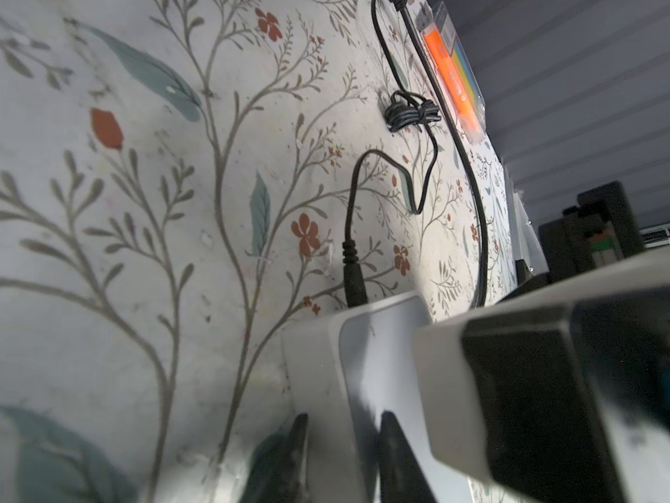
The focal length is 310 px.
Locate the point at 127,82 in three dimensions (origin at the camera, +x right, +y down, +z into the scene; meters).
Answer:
(-0.057, -0.043, 0.087)

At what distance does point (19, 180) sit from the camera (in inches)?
2.59

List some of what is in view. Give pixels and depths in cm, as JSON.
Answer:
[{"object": "white switch", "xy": [373, 346], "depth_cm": 10.2}, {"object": "black plug", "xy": [353, 284], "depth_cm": 13.1}]

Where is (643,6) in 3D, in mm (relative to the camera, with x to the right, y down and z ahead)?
(377, -280, 369)

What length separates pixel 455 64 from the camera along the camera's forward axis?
0.348 meters

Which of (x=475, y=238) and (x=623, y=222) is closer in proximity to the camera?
(x=623, y=222)

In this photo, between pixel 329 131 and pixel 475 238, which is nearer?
pixel 329 131

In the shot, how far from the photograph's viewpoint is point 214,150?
10.2 centimetres

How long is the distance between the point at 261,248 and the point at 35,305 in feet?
0.186

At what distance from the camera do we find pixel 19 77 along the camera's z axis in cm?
7.0

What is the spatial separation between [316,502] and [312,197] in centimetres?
10.0

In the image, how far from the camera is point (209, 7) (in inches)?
4.56

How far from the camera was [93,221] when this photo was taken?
2.89 inches

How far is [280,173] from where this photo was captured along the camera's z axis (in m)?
0.123

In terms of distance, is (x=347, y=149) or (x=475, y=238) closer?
(x=347, y=149)

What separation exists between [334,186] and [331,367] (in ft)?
0.276

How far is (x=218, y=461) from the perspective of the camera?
79mm

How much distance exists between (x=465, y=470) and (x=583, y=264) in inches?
3.32
